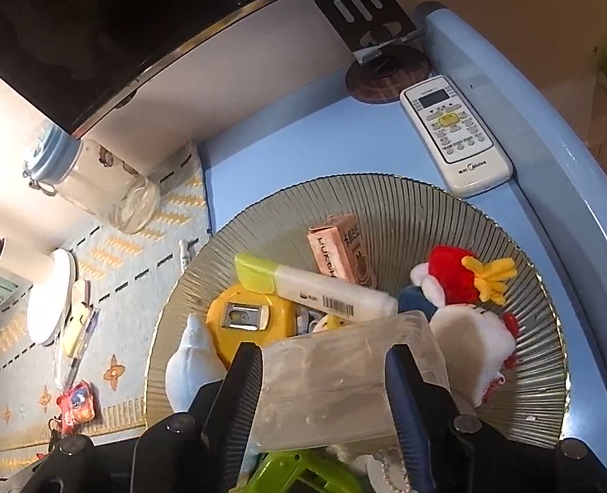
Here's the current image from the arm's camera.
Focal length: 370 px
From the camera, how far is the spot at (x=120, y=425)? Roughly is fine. 33 centimetres
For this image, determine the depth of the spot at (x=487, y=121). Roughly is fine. 26 centimetres
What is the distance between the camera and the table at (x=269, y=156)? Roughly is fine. 38 centimetres
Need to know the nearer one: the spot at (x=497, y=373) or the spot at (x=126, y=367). the spot at (x=497, y=373)
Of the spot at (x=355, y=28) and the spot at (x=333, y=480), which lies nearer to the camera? the spot at (x=333, y=480)
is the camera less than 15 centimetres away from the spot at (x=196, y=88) no
